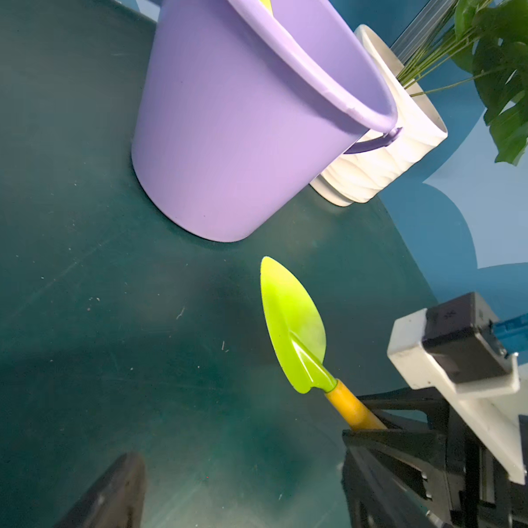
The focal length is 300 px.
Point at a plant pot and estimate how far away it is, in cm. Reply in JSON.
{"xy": [357, 174], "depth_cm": 45.5}
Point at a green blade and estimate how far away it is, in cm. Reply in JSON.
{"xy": [293, 320], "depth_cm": 22.0}
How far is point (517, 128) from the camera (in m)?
0.398
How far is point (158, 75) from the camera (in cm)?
20.7
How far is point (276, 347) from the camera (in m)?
0.215
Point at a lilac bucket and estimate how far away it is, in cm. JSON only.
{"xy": [264, 94], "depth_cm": 17.7}
